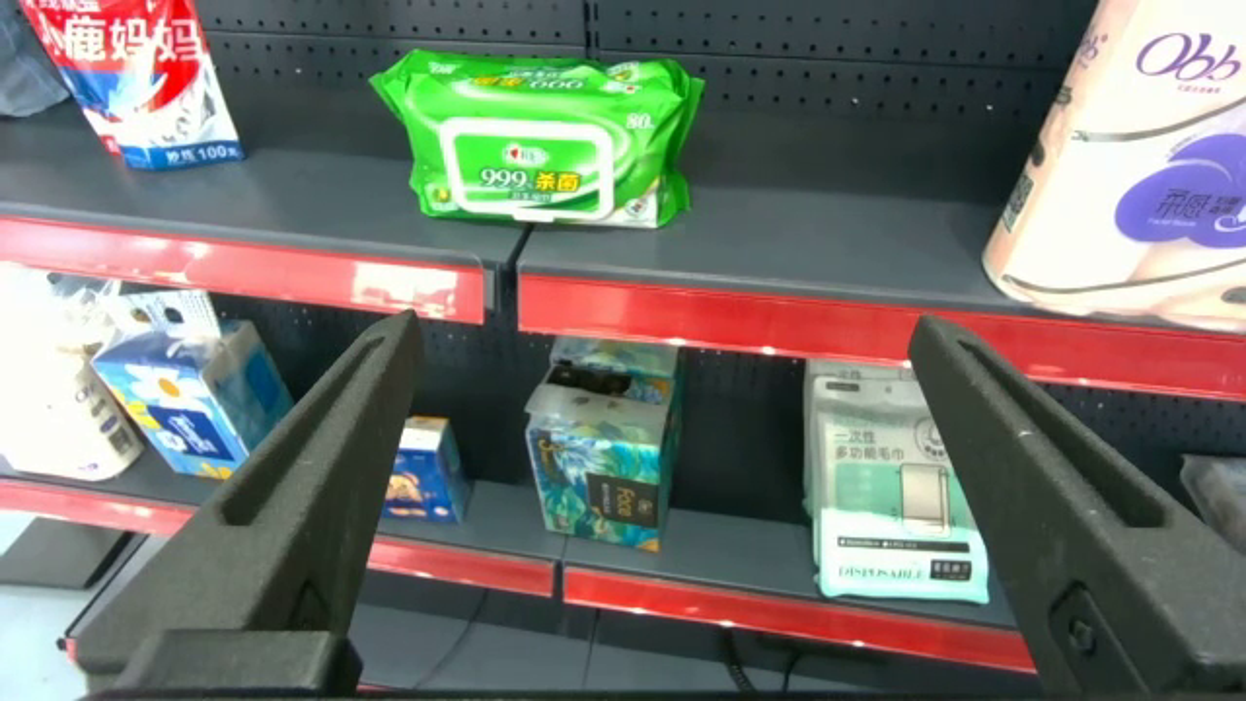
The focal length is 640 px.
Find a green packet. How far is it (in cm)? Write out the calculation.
Position in the image: (548, 137)
Opposite edges: (409, 134), (681, 145)
Size in the image = √((681 - 409)² + (145 - 134)²) = 272 px
Real size ≈ 18.3 cm
Depth = focal length · real size / size in the image = 640 · 18.3 / 272 = 43.1 cm
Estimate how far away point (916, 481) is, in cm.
67.9
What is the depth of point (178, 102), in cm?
50.9
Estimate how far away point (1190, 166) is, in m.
0.328
